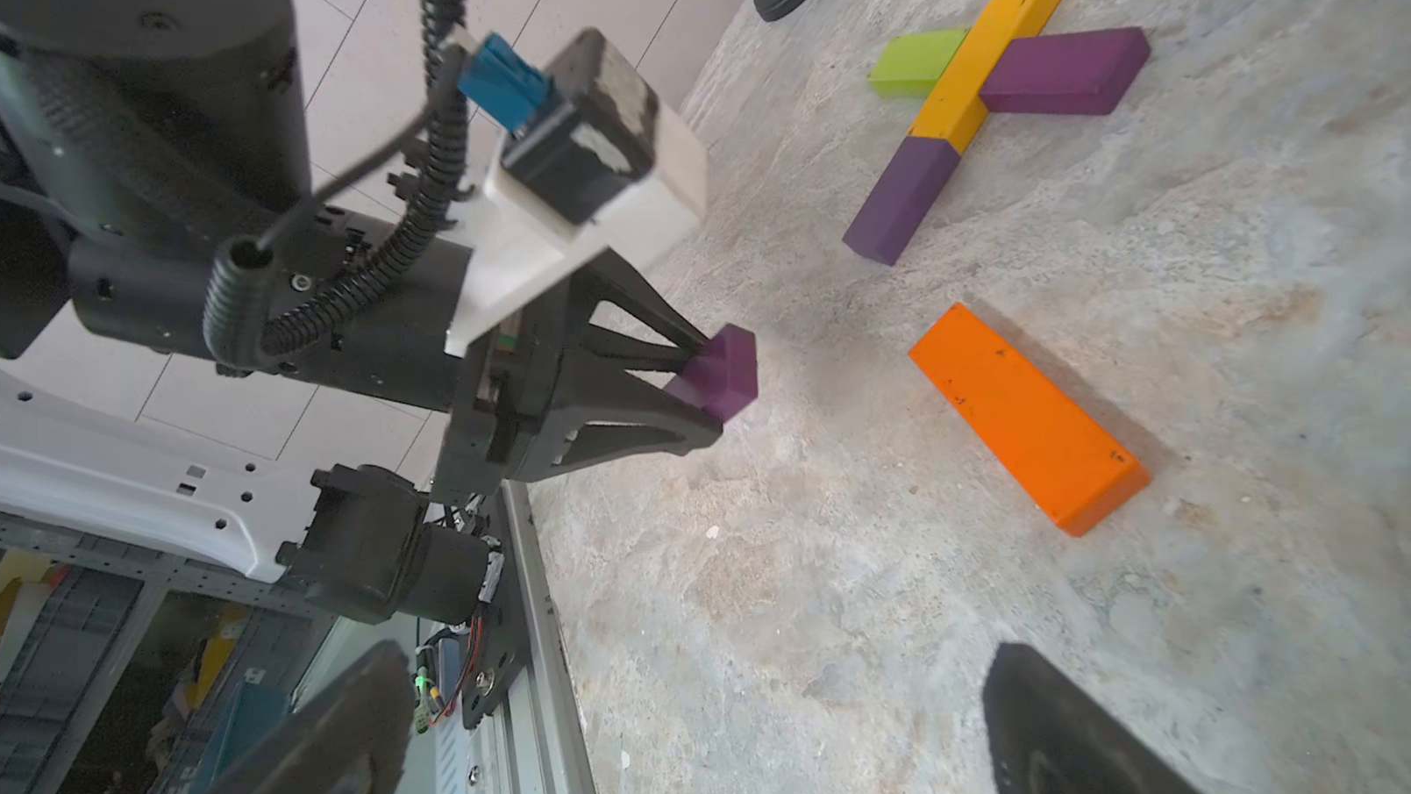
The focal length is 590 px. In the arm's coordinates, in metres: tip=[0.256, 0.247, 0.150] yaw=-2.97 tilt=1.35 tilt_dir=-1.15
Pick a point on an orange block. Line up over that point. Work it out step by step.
Orange block: at (1071, 465)
Going straight down, the gripper lands at: (1070, 790)
Gap right in the picture: about 0.039 m
Gap up in the picture: about 0.071 m
Picture right, in the arm's axes = (cos(yaw), sin(yaw)) = (cos(-2.97), sin(-2.97)) = (-0.985, -0.171)
Picture up, in the arm's axes = (-sin(yaw), cos(yaw)) = (0.171, -0.985)
Move = gap right * picture right + gap up * picture up = 0.039 * (-0.985, -0.171) + 0.071 * (0.171, -0.985) = (-0.026, -0.077) m
New position = tip + move = (0.256, 0.247) + (-0.026, -0.077) = (0.230, 0.170) m
Distance to move = sqrt((-0.026)^2 + (-0.077)^2) = 0.081 m
Lined up already (within 0.02 m)? 0.081 >= 0.02, so no
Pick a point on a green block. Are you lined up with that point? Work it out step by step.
Green block: at (913, 63)
Going straight down, the gripper lands at: (1070, 790)
Gap right in the picture: about 0.055 m (as if seen from straight overhead; perspective puts the point's pixel left of the landing spot)
Gap up in the picture: about 0.310 m
Picture right, in the arm's axes = (cos(yaw), sin(yaw)) = (cos(-2.97), sin(-2.97)) = (-0.985, -0.171)
Picture up, in the arm's axes = (-sin(yaw), cos(yaw)) = (0.171, -0.985)
Move = gap right * picture right + gap up * picture up = 0.055 * (-0.985, -0.171) + 0.310 * (0.171, -0.985) = (-0.001, -0.315) m
New position = tip + move = (0.256, 0.247) + (-0.001, -0.315) = (0.255, -0.068) m
Distance to move = sqrt((-0.001)^2 + (-0.315)^2) = 0.315 m
Lined up (within 0.02 m)? 0.315 >= 0.02, so no
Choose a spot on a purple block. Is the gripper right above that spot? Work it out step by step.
Purple block: at (1071, 74)
Going straight down, the gripper lands at: (1070, 790)
Gap right in the picture: about 0.104 m
Gap up in the picture: about 0.218 m
Picture right, in the arm's axes = (cos(yaw), sin(yaw)) = (cos(-2.97), sin(-2.97)) = (-0.985, -0.171)
Picture up, in the arm's axes = (-sin(yaw), cos(yaw)) = (0.171, -0.985)
Move = gap right * picture right + gap up * picture up = 0.104 * (-0.985, -0.171) + 0.218 * (0.171, -0.985) = (-0.065, -0.233) m
New position = tip + move = (0.256, 0.247) + (-0.065, -0.233) = (0.191, 0.014) m
Distance to move = sqrt((-0.065)^2 + (-0.233)^2) = 0.242 m
Lined up (within 0.02 m)? 0.242 >= 0.02, so no
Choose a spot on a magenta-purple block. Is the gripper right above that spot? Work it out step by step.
Magenta-purple block: at (715, 381)
Going straight down, the gripper lands at: (1070, 790)
Gap right in the picture: about -0.063 m
Gap up in the picture: about 0.133 m
Picture right, in the arm's axes = (cos(yaw), sin(yaw)) = (cos(-2.97), sin(-2.97)) = (-0.985, -0.171)
Picture up, in the arm's axes = (-sin(yaw), cos(yaw)) = (0.171, -0.985)
Move = gap right * picture right + gap up * picture up = -0.063 * (-0.985, -0.171) + 0.133 * (0.171, -0.985) = (0.085, -0.120) m
New position = tip + move = (0.256, 0.247) + (0.085, -0.120) = (0.341, 0.127) m
Distance to move = sqrt(0.085^2 + (-0.120)^2) = 0.147 m
Lined up (within 0.02 m)? 0.147 >= 0.02, so no
